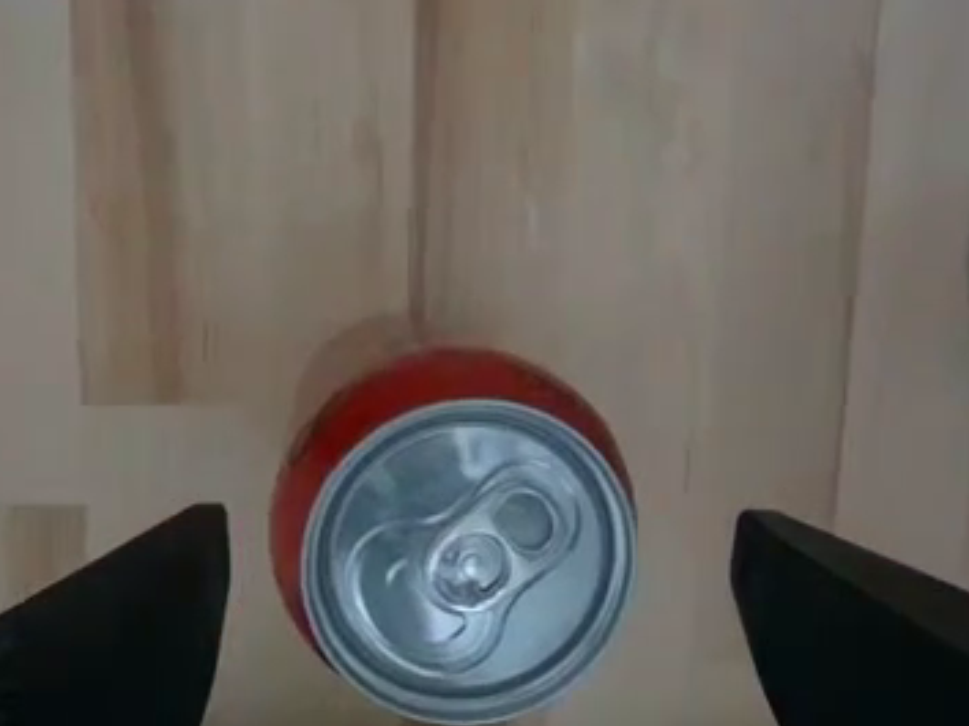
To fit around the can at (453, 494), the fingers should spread 60 millimeters.
